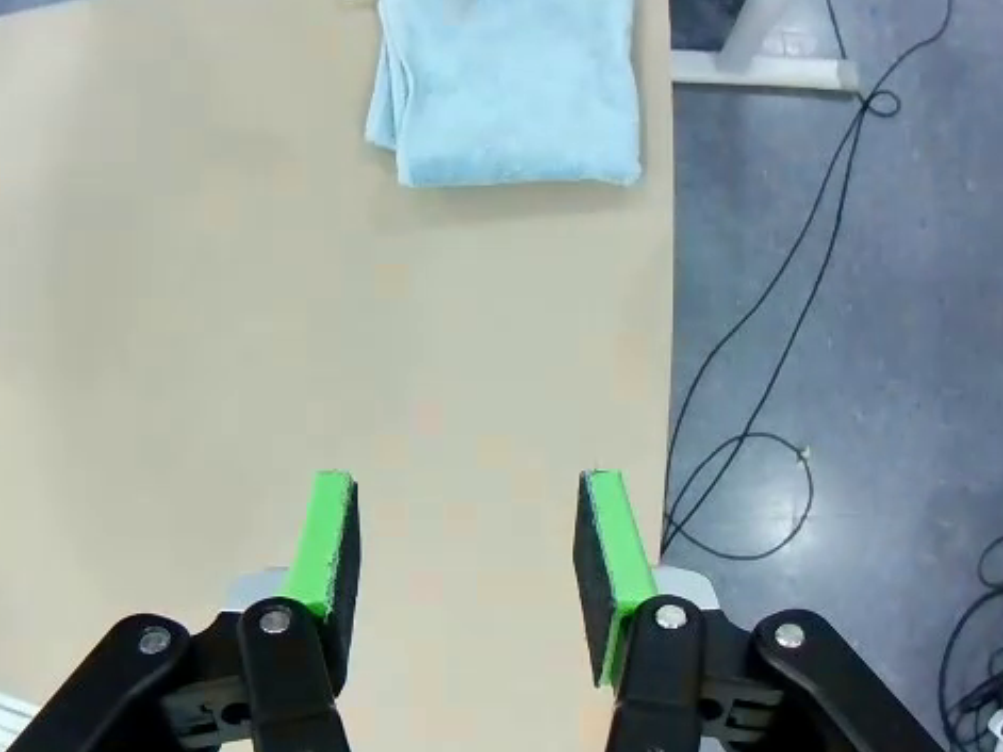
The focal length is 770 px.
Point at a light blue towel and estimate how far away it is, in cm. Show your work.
Position in the image: (507, 84)
Opposite edges: (382, 53), (629, 53)
Span in the image = 629 − 382 = 247 px
Actual span ≈ 16.2 cm
Distance from the camera = focal length × actual span ÷ span in the image = 770 × 16.2 ÷ 247 = 50.5 cm
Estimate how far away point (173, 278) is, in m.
0.529
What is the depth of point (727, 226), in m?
1.323
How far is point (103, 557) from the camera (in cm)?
53.0
